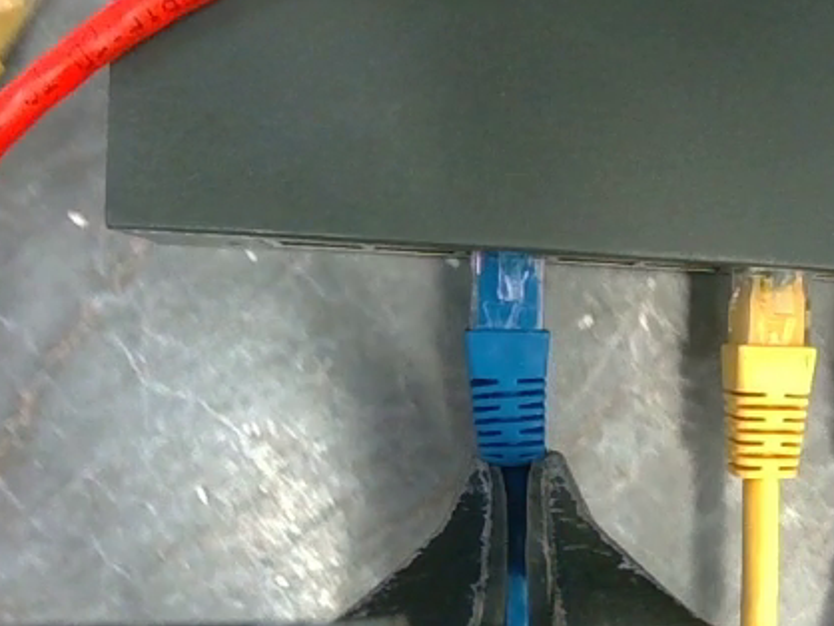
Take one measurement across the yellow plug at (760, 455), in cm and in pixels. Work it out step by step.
Actual span ≈ 1.2 cm
Opposite edges: (729, 455), (801, 455)
Span in the image = 801 − 729 = 72 px
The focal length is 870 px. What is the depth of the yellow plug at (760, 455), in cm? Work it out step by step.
Depth = focal length × actual span / span in the image = 870 × 1.2 / 72 = 14.5 cm
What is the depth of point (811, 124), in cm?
12.9
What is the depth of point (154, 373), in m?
0.146
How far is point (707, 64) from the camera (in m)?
0.127
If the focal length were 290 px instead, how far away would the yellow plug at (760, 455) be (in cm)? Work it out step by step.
Depth = focal length × actual span / span in the image = 290 × 1.2 / 72 = 4.8 cm
